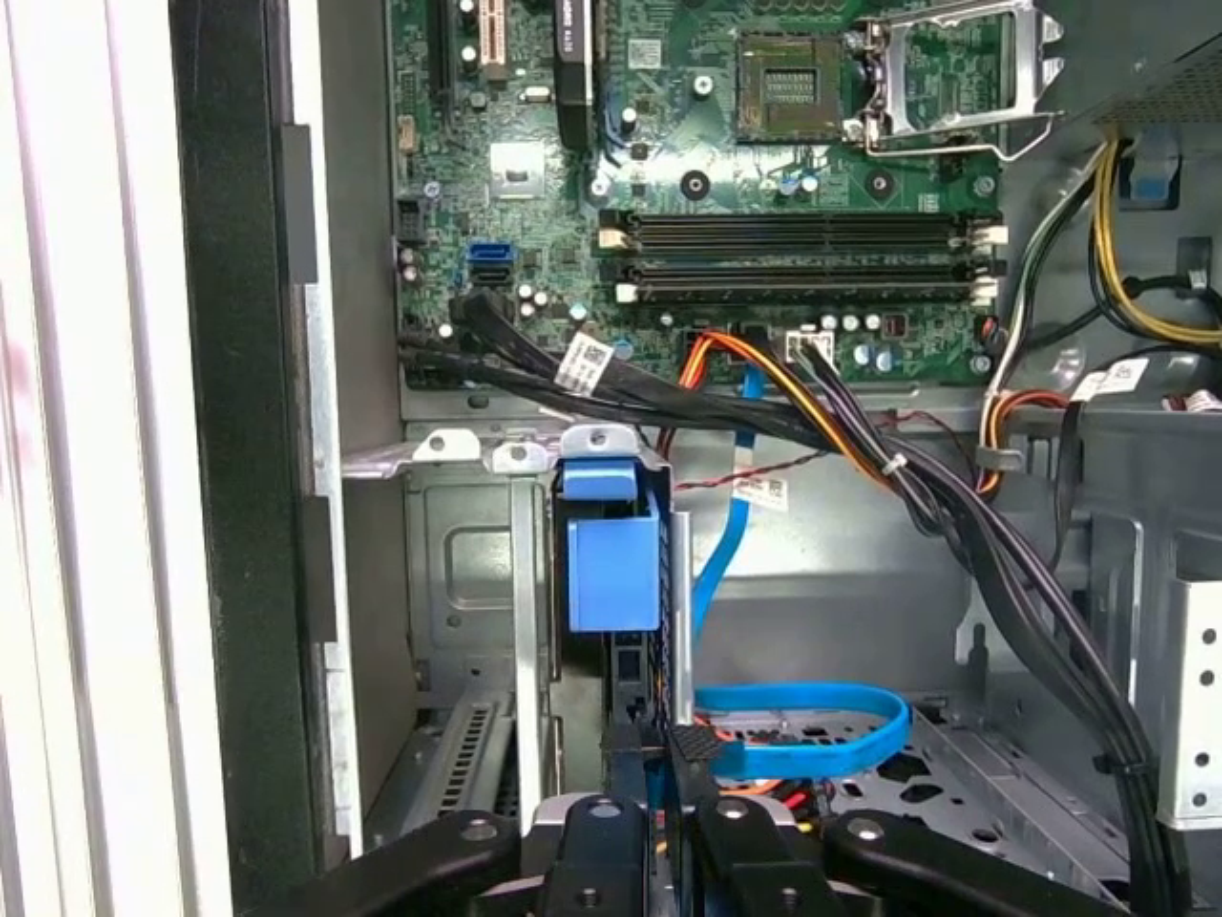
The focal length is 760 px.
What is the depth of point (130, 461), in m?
0.327
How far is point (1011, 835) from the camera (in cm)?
24.6
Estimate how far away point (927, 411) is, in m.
0.324
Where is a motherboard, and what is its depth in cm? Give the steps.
Location: (646, 170)
Opposite edges: (396, 192), (997, 192)
Apparent span = 997 - 396 = 601 px
Real span ≈ 24.4 cm
Distance = focal length * real span / apparent span = 760 * 24.4 / 601 = 30.9 cm
